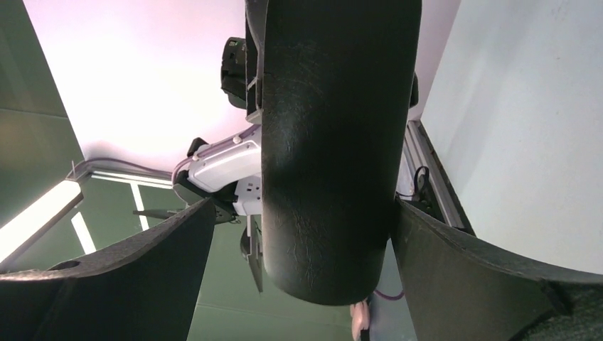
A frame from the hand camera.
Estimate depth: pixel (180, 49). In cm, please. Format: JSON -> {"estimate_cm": 72.0}
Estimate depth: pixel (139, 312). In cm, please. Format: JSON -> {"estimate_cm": 8.0}
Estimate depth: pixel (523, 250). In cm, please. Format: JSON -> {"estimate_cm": 30.3}
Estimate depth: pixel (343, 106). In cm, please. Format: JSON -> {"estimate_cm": 10.9}
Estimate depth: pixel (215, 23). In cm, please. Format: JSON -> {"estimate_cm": 67.9}
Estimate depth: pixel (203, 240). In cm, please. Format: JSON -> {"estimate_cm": 13.1}
